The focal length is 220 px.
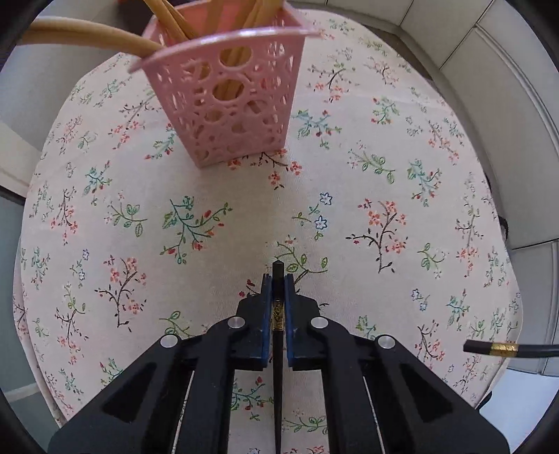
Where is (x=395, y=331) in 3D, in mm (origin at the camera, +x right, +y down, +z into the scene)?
(88, 78, 133)

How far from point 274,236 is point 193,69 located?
108 millimetres

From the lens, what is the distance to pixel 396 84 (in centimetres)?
19.1

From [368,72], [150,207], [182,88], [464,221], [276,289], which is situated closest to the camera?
[182,88]

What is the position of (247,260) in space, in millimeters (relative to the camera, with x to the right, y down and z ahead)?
(-21, 20, 136)

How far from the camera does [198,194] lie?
142 mm

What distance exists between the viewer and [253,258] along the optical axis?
5.37 inches

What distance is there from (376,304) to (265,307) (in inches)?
3.64

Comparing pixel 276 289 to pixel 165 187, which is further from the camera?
pixel 165 187

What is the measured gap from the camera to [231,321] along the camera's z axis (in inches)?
2.98

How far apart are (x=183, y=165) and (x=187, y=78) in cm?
8.5

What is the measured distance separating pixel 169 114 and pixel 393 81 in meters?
0.253

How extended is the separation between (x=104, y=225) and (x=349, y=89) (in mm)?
255

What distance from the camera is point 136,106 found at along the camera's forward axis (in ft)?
0.500

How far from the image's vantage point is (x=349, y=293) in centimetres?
13.7

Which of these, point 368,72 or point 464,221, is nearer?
point 464,221

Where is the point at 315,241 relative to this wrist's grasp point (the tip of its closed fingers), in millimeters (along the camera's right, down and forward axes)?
(24, -26, 12)

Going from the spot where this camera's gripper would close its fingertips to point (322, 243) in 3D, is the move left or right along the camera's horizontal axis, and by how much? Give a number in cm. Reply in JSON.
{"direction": "right", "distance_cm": 2.9}

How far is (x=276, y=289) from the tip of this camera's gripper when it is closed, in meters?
0.015

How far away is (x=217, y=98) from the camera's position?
0.287 ft

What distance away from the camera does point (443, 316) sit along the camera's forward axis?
0.454ft

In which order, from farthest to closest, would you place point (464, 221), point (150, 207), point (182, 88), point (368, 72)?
point (368, 72), point (464, 221), point (150, 207), point (182, 88)

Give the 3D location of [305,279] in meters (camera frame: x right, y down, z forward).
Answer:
(0.017, 0.033, 0.137)

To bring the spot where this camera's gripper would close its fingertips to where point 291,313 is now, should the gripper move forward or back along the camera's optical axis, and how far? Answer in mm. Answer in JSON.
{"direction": "back", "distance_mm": 50}

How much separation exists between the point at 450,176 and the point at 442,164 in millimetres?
15

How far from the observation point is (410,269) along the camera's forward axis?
14.4 cm

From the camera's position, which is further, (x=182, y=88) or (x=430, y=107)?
(x=430, y=107)
